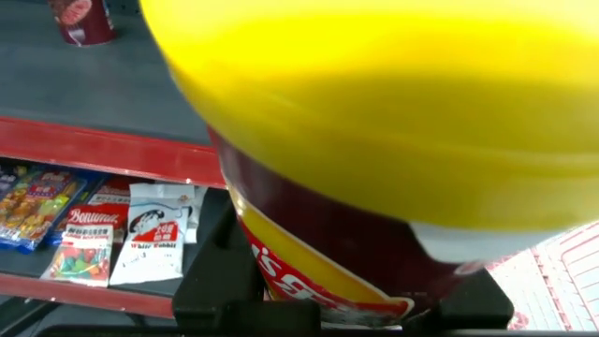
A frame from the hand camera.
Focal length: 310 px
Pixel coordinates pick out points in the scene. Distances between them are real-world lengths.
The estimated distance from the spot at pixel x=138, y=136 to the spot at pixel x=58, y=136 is 0.080 m.
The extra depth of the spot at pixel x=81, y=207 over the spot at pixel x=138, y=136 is 0.375 m.
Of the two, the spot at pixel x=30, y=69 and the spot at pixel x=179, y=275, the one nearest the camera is the spot at pixel x=30, y=69.
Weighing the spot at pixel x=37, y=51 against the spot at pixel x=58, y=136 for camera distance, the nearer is the spot at pixel x=58, y=136.
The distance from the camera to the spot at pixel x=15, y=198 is 0.675 m.
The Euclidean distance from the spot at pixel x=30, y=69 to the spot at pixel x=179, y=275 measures 0.422 m.
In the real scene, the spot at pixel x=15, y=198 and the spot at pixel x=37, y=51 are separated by 0.444 m, point to point.
